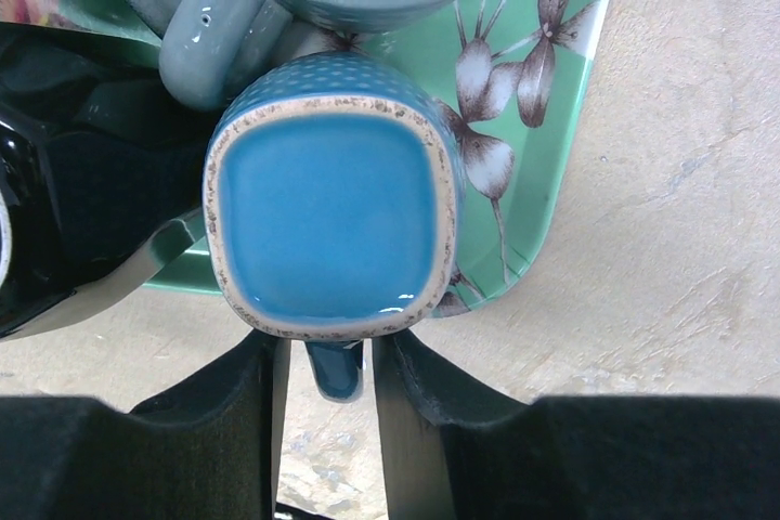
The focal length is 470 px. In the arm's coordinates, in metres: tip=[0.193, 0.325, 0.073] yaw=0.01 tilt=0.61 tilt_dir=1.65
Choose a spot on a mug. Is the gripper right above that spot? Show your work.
Mug: pixel (335, 173)
Where the gripper would land: (330, 315)
Gap right in the picture ~ 0.003 m
Gap up in the picture ~ 0.049 m
Picture right, in the arm's axes = (cos(yaw), sin(yaw)) = (cos(0.01), sin(0.01)) = (1.000, 0.010)
Picture up, in the arm's axes = (-sin(yaw), cos(yaw)) = (-0.010, 1.000)
Move = gap right * picture right + gap up * picture up = 0.003 * (1.000, 0.010) + 0.049 * (-0.010, 1.000) = (0.003, 0.049) m
Target = tip + move = (0.193, 0.325) + (0.003, 0.049) = (0.196, 0.374) m
Length of the move = sqrt(0.003**2 + 0.049**2) = 0.049 m
Lined up (within 0.02 m)? 0.049 >= 0.02, so no
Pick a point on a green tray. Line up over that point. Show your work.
Green tray: pixel (420, 49)
Where the gripper would land: (330, 315)
Gap right in the picture ~ 0.031 m
Gap up in the picture ~ 0.087 m
Picture right, in the arm's axes = (cos(yaw), sin(yaw)) = (cos(0.01), sin(0.01)) = (1.000, 0.010)
Picture up, in the arm's axes = (-sin(yaw), cos(yaw)) = (-0.010, 1.000)
Move = gap right * picture right + gap up * picture up = 0.031 * (1.000, 0.010) + 0.087 * (-0.010, 1.000) = (0.030, 0.087) m
Target = tip + move = (0.193, 0.325) + (0.030, 0.087) = (0.223, 0.412) m
Length of the move = sqrt(0.030**2 + 0.087**2) = 0.092 m
Already lined up (within 0.02 m)? 0.092 >= 0.02, so no
